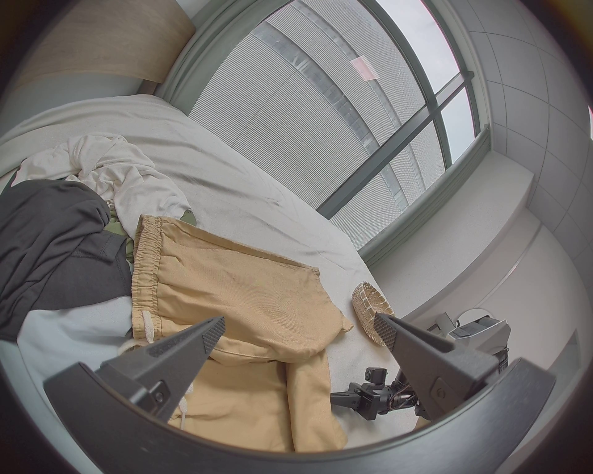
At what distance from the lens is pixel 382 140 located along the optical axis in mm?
1215

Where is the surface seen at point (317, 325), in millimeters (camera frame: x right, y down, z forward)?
(43, 174, 288)

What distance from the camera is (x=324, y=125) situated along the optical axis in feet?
3.44

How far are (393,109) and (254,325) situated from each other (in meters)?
1.76

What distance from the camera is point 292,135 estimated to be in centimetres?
104.8

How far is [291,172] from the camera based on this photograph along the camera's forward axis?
48.43 inches

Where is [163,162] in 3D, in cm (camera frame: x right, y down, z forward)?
(-34.4, -19.4, 31.7)

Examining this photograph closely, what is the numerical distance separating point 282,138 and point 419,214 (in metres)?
1.68

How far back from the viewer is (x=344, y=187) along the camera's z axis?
1.40m

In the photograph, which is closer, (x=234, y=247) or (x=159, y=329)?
(x=159, y=329)

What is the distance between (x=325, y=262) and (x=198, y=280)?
1.764 feet

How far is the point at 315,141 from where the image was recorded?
1.11 meters

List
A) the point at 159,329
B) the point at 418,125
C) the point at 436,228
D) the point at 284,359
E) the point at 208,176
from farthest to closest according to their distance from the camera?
the point at 436,228, the point at 418,125, the point at 208,176, the point at 284,359, the point at 159,329

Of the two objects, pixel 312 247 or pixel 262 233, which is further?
pixel 312 247

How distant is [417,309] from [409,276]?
0.40 metres

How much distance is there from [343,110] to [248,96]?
2.290ft

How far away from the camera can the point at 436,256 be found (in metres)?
1.45

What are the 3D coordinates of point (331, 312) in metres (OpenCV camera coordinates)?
(0.094, 0.198, 0.391)

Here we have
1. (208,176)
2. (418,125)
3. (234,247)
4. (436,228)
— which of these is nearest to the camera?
(234,247)

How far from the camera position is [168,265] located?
0.15 metres

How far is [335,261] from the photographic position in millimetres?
762

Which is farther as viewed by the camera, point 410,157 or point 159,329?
point 410,157

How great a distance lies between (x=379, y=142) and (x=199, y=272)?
163.4cm
